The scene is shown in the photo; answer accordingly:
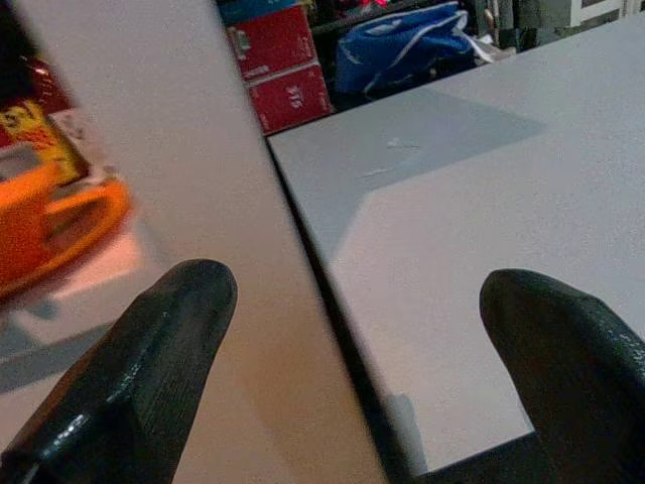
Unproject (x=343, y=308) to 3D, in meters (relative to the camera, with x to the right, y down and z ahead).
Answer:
(0.011, 0.044, 0.272)

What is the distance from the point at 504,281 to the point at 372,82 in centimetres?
73.3

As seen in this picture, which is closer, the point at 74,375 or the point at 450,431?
the point at 74,375

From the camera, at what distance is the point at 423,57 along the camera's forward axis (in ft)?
2.45

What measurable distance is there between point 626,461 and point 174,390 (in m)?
0.07

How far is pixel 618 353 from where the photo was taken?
0.06 m

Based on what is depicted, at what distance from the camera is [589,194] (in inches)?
11.64

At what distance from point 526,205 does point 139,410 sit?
1.007 feet

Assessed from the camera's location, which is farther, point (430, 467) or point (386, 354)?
point (386, 354)

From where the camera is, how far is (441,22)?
2.406 feet

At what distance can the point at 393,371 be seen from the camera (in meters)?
0.22

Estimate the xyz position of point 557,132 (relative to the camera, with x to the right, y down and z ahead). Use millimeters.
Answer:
(222, -104, 391)

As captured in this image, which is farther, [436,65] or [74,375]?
[436,65]

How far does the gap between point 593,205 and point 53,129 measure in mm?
619

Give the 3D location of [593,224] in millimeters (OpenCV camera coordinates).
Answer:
(175, -11, 268)

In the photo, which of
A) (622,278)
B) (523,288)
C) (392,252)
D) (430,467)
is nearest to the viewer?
(523,288)

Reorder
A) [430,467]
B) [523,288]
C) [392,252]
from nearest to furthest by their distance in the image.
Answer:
[523,288] < [430,467] < [392,252]

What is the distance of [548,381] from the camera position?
0.08 metres

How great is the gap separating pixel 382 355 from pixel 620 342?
16.9 centimetres

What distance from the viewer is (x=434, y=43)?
73.6cm

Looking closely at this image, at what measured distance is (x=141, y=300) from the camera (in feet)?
0.25

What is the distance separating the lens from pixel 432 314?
0.24 meters
